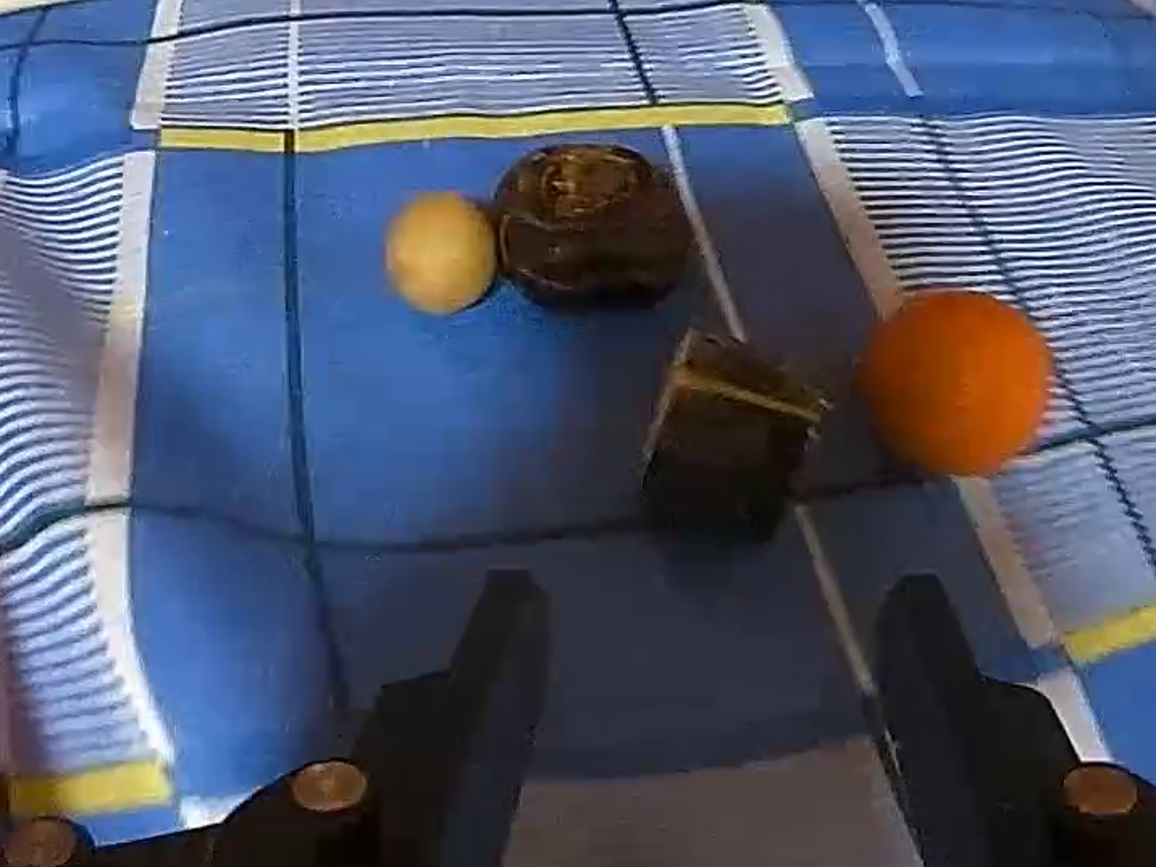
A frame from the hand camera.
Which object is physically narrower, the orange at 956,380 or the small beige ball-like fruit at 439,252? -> the small beige ball-like fruit
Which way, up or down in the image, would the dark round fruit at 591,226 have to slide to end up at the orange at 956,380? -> down
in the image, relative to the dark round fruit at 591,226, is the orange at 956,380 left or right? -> right
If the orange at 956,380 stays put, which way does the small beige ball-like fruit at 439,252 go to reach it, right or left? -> right
